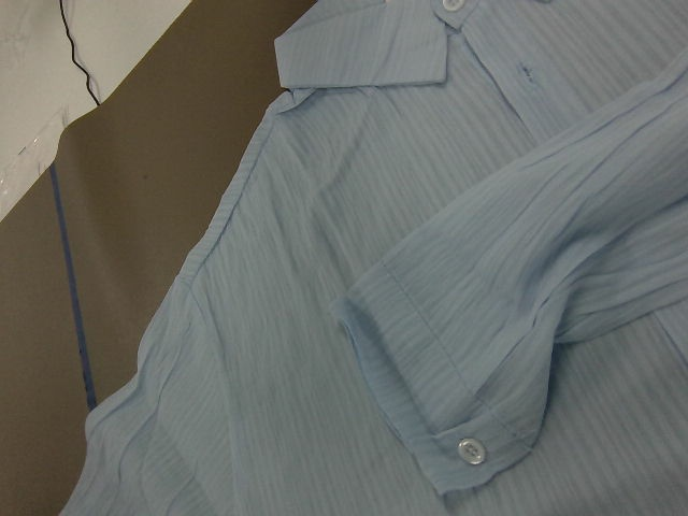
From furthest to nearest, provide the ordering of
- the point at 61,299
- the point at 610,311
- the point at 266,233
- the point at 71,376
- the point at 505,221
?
the point at 61,299
the point at 71,376
the point at 266,233
the point at 505,221
the point at 610,311

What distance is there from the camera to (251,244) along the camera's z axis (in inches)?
13.22

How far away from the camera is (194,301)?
355mm

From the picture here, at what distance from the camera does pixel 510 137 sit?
0.250 metres

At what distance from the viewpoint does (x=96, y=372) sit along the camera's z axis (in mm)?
403

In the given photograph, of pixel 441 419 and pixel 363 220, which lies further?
pixel 363 220

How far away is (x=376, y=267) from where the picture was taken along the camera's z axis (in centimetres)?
27.6

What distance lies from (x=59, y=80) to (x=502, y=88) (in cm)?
75.0

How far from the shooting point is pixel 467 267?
24.6 cm

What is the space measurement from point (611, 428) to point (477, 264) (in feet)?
0.290

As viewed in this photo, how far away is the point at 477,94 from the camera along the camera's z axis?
0.866 feet

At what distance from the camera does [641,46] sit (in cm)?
22.5

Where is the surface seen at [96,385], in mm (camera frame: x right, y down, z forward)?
(-201, 104, 400)

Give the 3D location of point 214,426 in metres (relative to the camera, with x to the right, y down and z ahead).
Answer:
(-0.085, 0.110, 0.321)

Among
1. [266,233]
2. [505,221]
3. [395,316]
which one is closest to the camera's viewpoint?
[505,221]

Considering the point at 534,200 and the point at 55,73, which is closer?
the point at 534,200

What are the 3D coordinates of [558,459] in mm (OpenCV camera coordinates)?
(90, 86, 211)

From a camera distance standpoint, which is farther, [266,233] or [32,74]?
[32,74]

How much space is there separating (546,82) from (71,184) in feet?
1.421

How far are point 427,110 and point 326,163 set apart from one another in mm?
70

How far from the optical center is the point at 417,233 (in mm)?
267

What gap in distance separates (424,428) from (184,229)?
0.235 metres

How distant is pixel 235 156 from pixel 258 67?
0.069 metres
